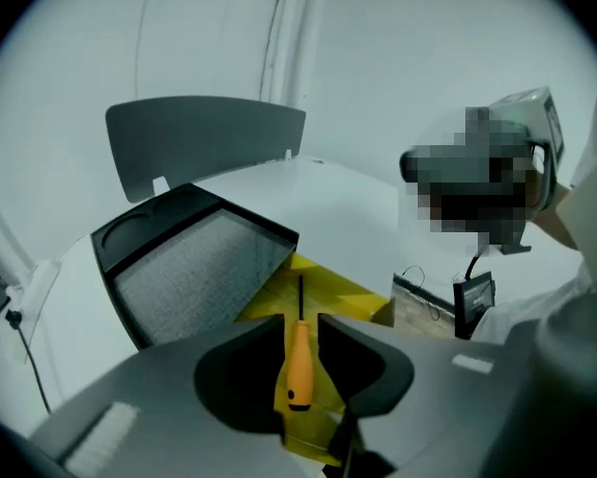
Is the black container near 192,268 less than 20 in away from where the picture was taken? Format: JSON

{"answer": true}

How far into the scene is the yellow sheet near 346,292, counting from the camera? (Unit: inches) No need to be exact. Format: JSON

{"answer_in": 8}

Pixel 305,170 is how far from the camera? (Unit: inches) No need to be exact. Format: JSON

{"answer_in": 27}

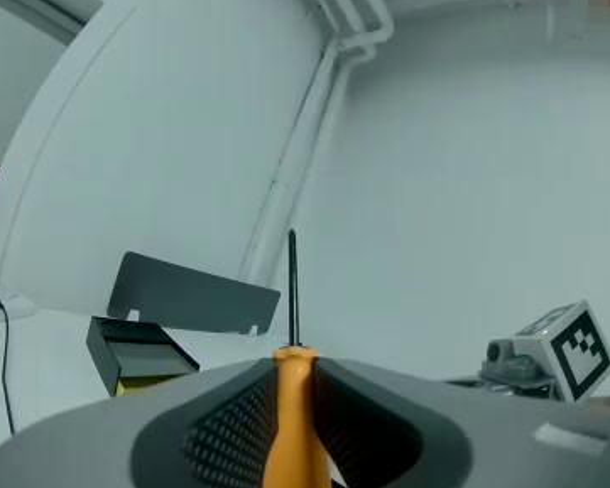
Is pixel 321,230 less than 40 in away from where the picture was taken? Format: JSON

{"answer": false}

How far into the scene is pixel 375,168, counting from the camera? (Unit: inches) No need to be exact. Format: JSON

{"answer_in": 57}

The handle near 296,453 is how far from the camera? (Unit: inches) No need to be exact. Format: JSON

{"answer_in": 4}

